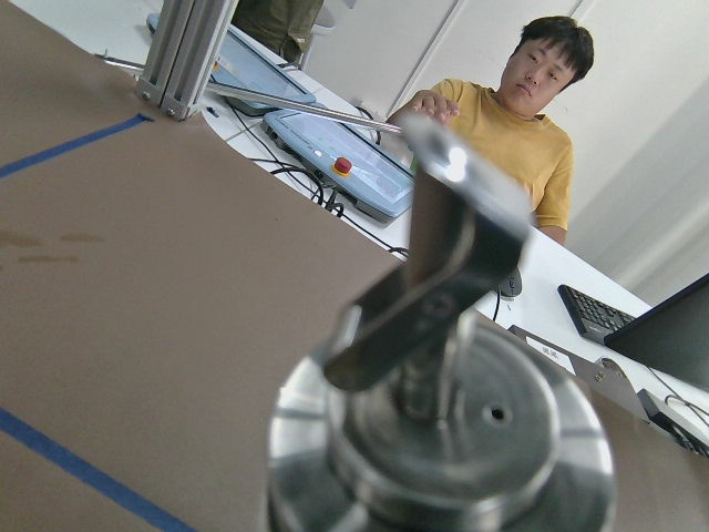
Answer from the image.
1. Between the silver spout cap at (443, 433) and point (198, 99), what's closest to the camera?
silver spout cap at (443, 433)
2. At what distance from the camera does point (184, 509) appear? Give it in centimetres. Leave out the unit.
29.7
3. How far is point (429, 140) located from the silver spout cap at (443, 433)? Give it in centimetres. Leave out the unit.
8.3
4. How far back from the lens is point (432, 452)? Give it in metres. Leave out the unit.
0.145
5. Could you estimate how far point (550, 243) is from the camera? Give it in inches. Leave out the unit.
48.9
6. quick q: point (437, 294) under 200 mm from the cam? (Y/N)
Y.
